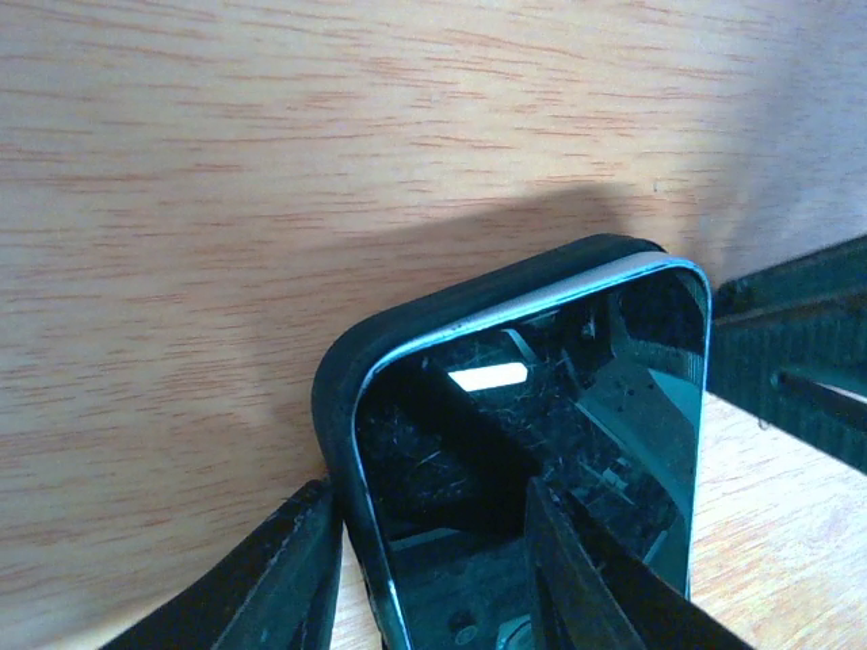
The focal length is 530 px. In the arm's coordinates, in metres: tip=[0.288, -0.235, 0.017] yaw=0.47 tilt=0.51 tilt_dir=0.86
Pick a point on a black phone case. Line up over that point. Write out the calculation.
Black phone case: at (344, 366)
Spot straight below the gripper: (432, 508)
Offset right in the image ≈ -0.015 m
Offset up in the image ≈ 0.030 m
Image right, in the arm's axes = (cos(yaw), sin(yaw)) = (cos(0.47), sin(0.47)) = (0.892, 0.453)
Image up, in the arm's axes = (-sin(yaw), cos(yaw)) = (-0.453, 0.892)
Move = offset right × image right + offset up × image up = -0.015 × (0.892, 0.453) + 0.030 × (-0.453, 0.892) = (-0.027, 0.020) m
Target = tip + move = (0.288, -0.235) + (-0.027, 0.020) = (0.261, -0.215) m
Distance to move = √((-0.027)² + 0.020²) = 0.034 m
Already lined up (within 0.02 m)? 0.034 ≥ 0.02, so no
